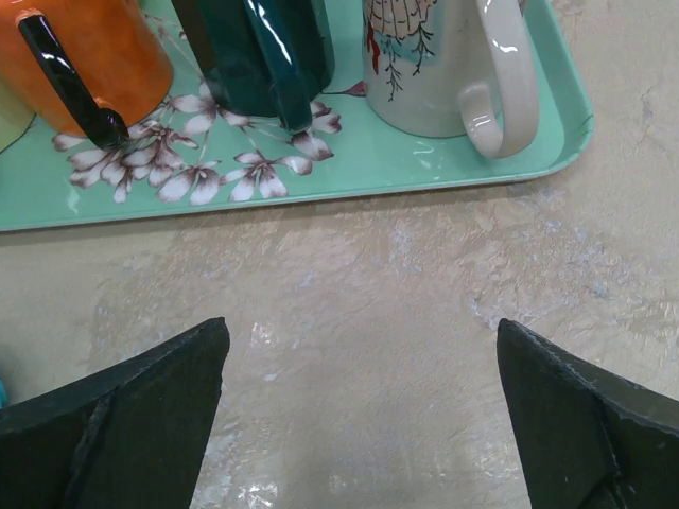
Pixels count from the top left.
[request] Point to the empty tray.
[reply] no empty tray in this image
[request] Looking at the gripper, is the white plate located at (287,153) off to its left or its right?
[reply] not in the image
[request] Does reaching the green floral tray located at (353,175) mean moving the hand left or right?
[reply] left
